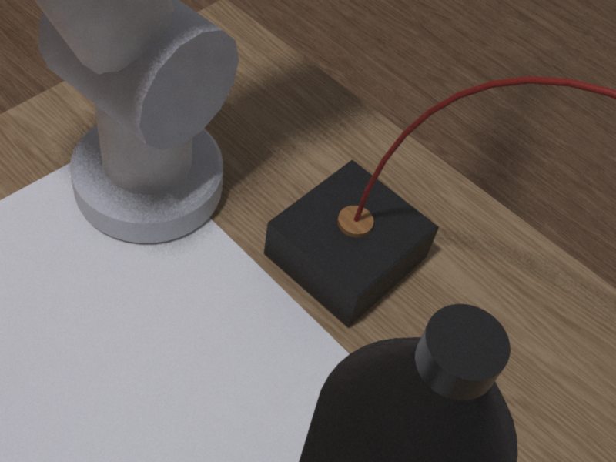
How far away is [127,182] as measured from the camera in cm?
63.1

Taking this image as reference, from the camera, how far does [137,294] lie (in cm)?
62.5

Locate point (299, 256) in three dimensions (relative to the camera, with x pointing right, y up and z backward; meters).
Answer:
(-0.006, -0.020, -0.622)

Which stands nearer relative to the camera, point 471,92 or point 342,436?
point 342,436

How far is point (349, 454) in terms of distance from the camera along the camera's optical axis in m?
0.31

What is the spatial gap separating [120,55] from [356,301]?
247 millimetres

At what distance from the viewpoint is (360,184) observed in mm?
661

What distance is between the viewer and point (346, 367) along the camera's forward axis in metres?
0.34

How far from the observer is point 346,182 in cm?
66.0

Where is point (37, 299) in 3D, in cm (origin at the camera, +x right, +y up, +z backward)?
(-21.0, -5.4, -61.2)

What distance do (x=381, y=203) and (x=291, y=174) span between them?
0.353 ft

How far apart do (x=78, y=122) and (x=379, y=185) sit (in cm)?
28.8

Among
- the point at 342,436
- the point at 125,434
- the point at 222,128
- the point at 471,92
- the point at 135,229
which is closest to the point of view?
the point at 342,436

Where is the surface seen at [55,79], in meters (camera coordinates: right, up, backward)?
(-0.551, 0.331, -1.721)

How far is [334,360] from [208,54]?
249 millimetres

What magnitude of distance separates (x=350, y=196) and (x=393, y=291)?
0.286 feet

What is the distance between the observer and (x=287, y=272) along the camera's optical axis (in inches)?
25.63

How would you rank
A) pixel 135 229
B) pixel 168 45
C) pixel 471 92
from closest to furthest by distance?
1. pixel 471 92
2. pixel 168 45
3. pixel 135 229

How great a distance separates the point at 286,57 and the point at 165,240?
266 mm

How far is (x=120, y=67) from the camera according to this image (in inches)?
20.41

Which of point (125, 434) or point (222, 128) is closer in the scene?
point (125, 434)

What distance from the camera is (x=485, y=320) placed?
27.9cm
